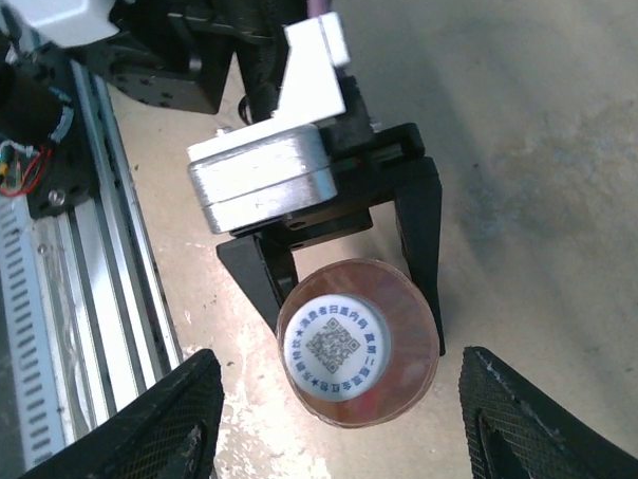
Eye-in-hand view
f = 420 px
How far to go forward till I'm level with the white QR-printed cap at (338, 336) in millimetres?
17 millimeters
